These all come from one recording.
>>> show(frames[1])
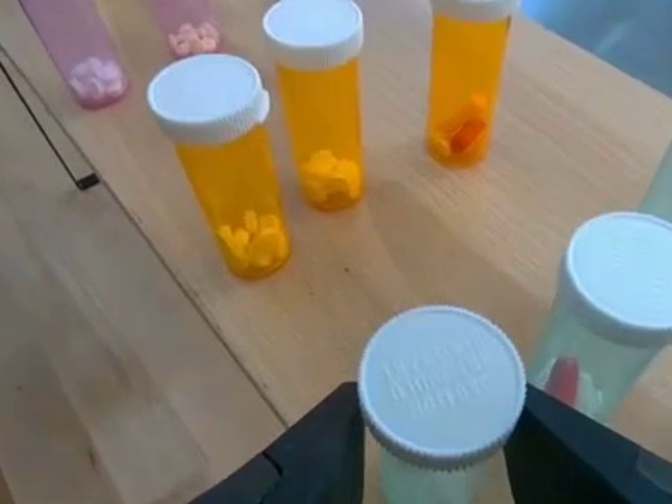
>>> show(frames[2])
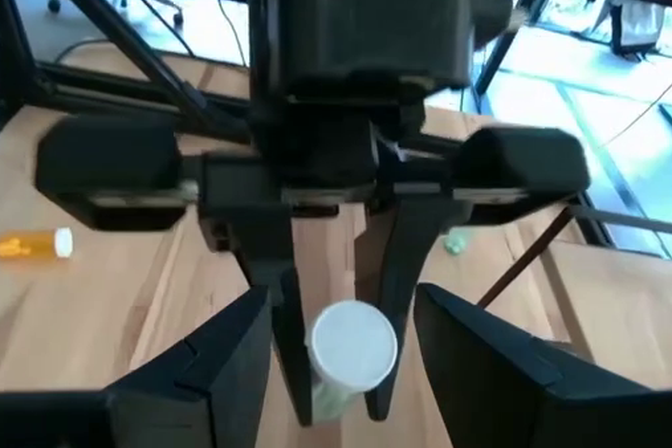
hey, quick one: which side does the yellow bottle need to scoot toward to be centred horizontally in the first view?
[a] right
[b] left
[a]
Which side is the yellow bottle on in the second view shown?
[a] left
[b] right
[a]
